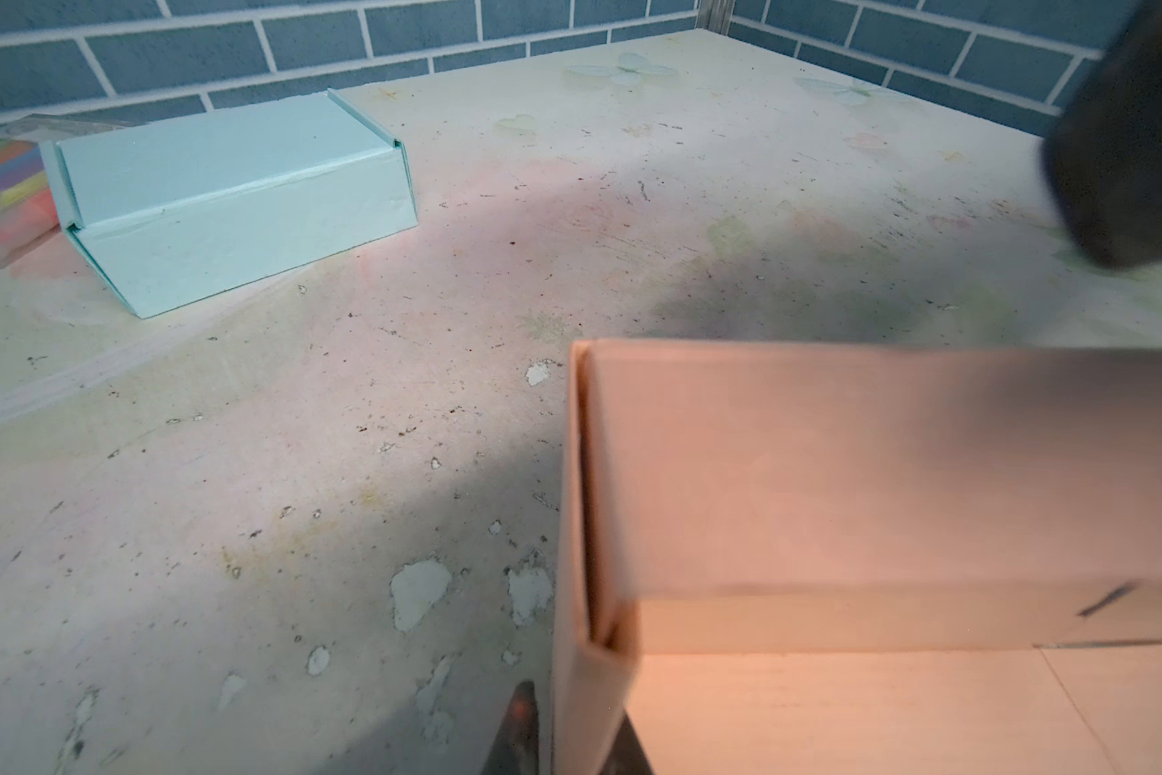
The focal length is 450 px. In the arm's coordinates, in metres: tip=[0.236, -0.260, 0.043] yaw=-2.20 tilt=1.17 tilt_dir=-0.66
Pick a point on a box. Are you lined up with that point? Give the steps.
Box: at (201, 202)
Spot straight below the gripper: (549, 736)
Gap right in the picture ≈ -0.164 m
Gap up in the picture ≈ 0.195 m
Picture right, in the arm's axes = (cos(yaw), sin(yaw)) = (cos(-2.20), sin(-2.20)) = (-0.589, -0.808)
Picture up, in the arm's axes = (-sin(yaw), cos(yaw)) = (0.808, -0.589)
Move = gap right × picture right + gap up × picture up = -0.164 × (-0.589, -0.808) + 0.195 × (0.808, -0.589) = (0.254, 0.018) m
Target = tip + move = (0.236, -0.260) + (0.254, 0.018) = (0.490, -0.242) m
Length of the move = √(0.254² + 0.018²) = 0.255 m
Lined up (within 0.02 m)? 0.255 ≥ 0.02, so no
